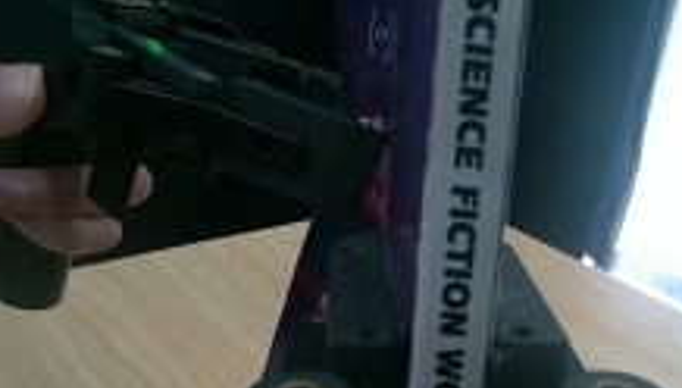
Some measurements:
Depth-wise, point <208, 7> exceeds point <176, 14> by 996 millimeters.
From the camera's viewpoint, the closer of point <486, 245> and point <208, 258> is point <486, 245>.
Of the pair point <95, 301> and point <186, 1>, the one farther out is point <186, 1>.
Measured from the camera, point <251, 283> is 509 millimeters away.
